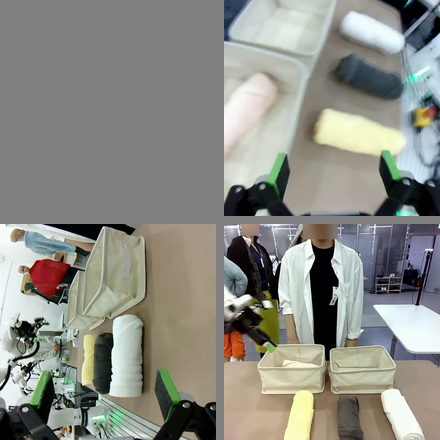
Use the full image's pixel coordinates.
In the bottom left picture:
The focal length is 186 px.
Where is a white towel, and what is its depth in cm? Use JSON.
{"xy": [127, 356], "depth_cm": 44.4}
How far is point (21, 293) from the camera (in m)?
4.451
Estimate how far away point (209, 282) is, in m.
0.293
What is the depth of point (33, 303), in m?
4.588
